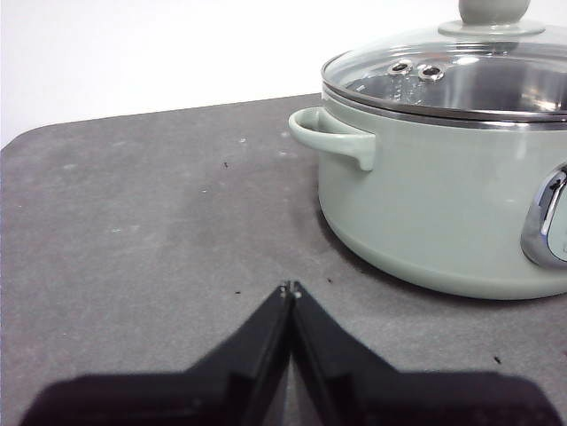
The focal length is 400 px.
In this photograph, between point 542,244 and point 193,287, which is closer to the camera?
point 542,244

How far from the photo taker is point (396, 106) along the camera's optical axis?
234mm

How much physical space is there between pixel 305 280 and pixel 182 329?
99 mm

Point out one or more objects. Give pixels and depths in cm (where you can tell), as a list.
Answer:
- steamer (433, 213): 24.3 cm
- lid (461, 74)

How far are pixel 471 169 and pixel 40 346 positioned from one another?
0.994 feet

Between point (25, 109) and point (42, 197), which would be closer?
point (42, 197)

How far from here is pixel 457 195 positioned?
23.1 centimetres

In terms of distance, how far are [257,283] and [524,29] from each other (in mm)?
258

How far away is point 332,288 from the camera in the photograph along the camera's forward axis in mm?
310

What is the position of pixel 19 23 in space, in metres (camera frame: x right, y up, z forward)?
(-0.439, 0.308, 0.650)

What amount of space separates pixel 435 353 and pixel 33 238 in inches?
15.07

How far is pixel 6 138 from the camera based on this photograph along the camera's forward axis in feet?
2.41

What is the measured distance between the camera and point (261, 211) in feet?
1.37

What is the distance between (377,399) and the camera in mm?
53

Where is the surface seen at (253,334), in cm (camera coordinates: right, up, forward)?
(-0.8, -2.8, 9.4)

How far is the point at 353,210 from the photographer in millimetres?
290

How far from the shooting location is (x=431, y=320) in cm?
27.6
